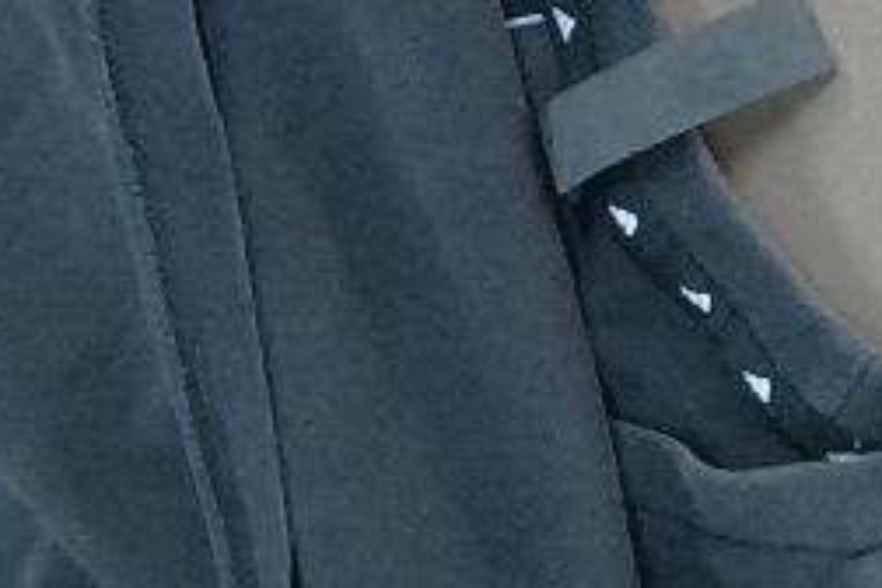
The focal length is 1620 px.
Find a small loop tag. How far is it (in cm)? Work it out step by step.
Location: (757, 50)
Opposite edges: (549, 145), (817, 25)
Size in the image = sqrt((817 - 549)^2 + (145 - 25)^2) = 294 px
Actual size: about 5.3 cm
Distance from the camera = focal length * actual size / size in the image = 1620 * 5.3 / 294 = 29.2 cm
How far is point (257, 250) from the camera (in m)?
0.302
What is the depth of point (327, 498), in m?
0.295
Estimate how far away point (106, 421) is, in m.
0.349
